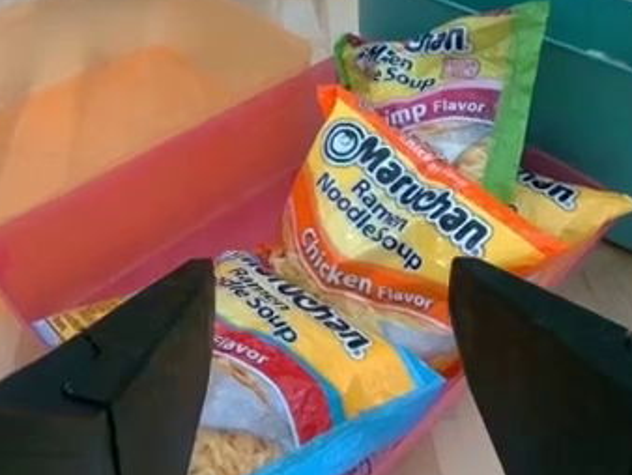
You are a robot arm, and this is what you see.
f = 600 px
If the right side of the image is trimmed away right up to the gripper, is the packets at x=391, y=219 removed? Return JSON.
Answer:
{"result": "yes"}
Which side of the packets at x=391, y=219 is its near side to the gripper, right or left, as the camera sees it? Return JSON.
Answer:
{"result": "left"}
